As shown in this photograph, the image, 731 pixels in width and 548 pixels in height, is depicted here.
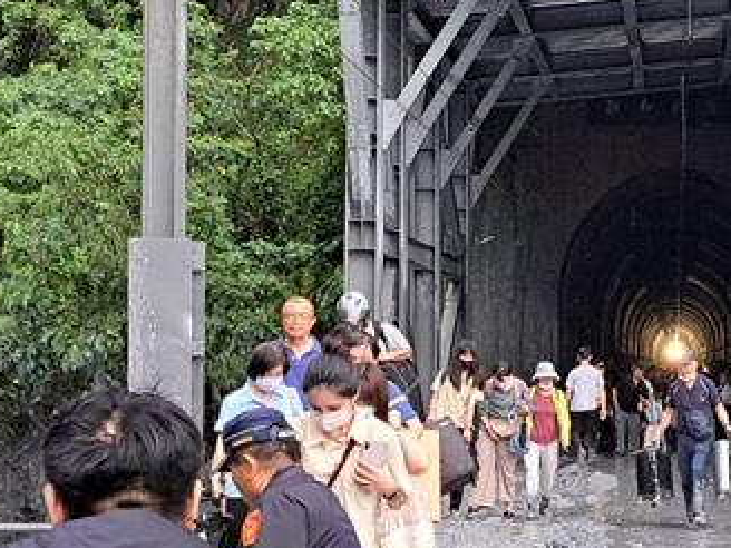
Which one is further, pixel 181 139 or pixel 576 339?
pixel 576 339

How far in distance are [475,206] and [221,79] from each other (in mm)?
4571

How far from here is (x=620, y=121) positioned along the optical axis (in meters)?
24.5

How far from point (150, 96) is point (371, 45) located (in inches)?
303

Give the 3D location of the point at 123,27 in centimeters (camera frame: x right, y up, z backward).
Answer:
(-342, 356, -2111)

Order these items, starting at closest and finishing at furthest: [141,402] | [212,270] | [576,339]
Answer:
[141,402] < [212,270] < [576,339]

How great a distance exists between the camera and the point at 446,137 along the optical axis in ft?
62.7

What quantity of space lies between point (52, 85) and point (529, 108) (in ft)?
21.6

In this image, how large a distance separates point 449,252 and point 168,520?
17269mm

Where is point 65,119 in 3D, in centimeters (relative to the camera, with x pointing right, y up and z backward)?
(-330, 173, -1645)

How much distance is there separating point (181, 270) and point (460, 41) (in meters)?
11.5

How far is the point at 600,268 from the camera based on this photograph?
29810 mm

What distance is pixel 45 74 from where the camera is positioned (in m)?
18.5

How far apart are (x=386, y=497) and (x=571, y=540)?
20.8ft

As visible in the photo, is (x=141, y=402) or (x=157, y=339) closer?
(x=141, y=402)

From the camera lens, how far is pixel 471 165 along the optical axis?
21238mm

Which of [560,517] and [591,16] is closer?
[560,517]

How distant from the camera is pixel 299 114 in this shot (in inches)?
680

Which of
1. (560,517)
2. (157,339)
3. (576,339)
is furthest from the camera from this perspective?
(576,339)

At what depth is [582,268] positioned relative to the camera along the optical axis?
28.0 metres

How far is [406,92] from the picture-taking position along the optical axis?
47.5ft

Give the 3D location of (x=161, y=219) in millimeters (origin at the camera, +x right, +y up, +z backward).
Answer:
(-1039, 281, -7555)

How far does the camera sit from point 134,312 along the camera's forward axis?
752cm
